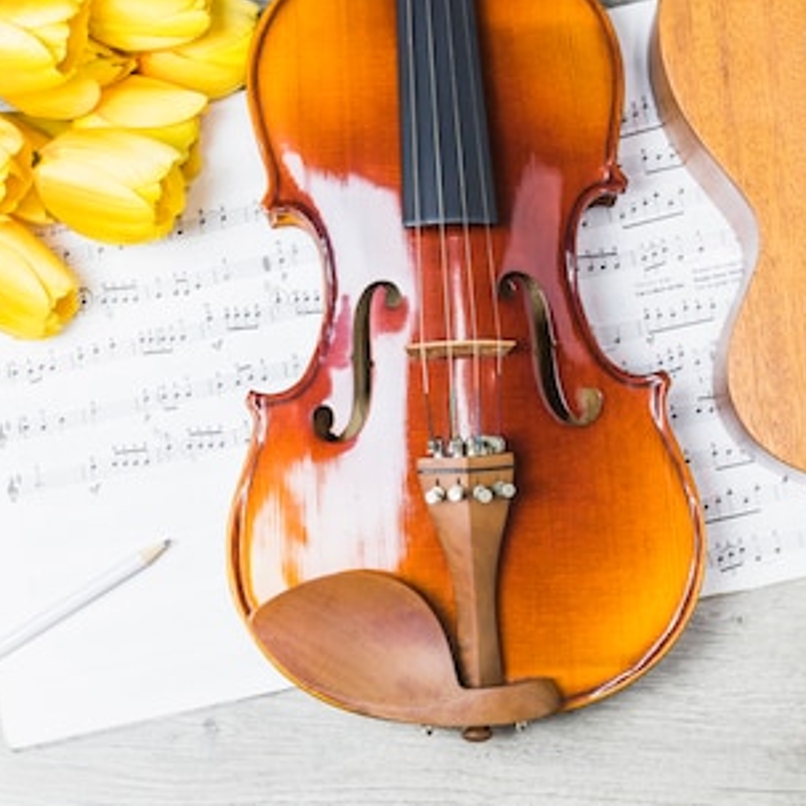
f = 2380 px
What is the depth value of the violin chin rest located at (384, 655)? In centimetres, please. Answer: 100.1 cm
